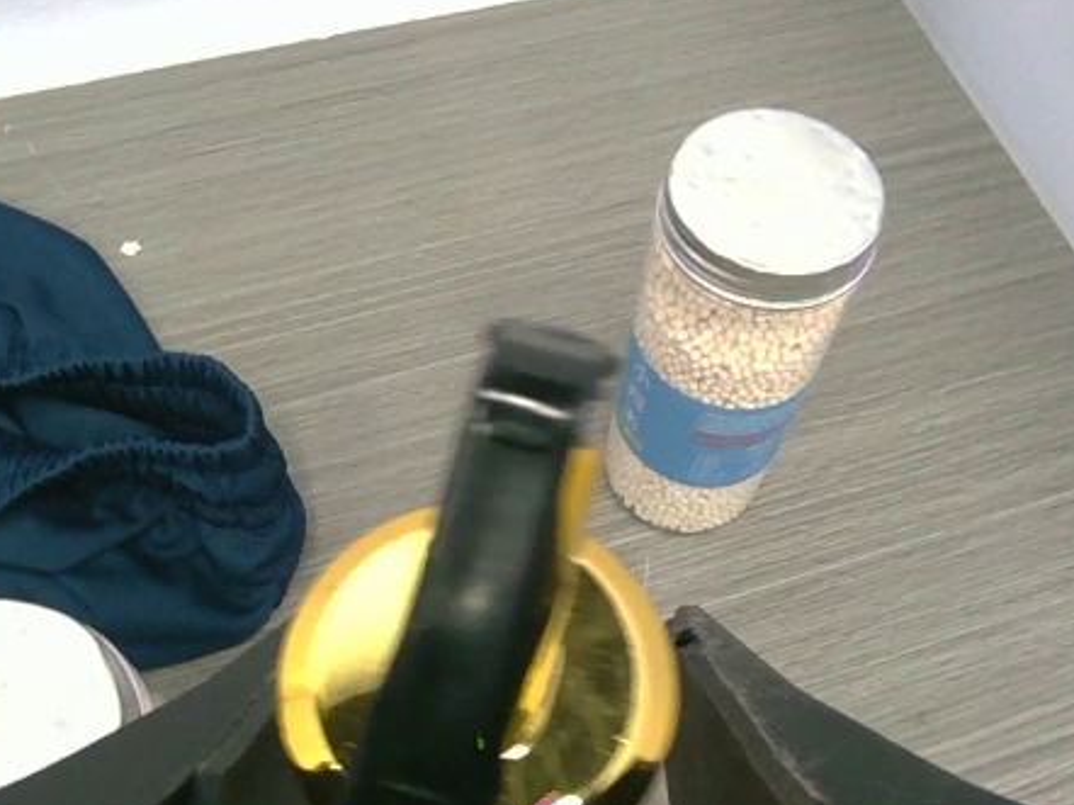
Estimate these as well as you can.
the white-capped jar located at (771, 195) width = 5.4 cm
